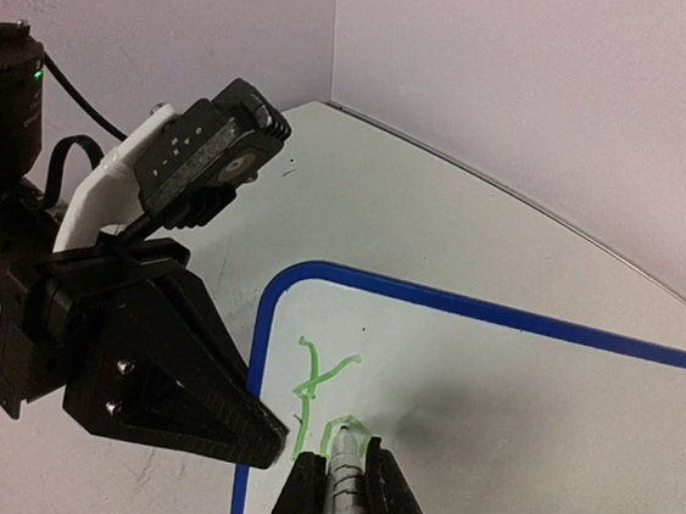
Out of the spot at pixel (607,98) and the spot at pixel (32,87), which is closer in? the spot at pixel (32,87)
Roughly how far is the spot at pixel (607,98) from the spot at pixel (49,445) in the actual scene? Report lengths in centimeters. 64.6 centimetres
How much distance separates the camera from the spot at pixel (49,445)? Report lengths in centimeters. 24.3 centimetres
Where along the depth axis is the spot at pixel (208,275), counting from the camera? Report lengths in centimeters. 38.6 centimetres
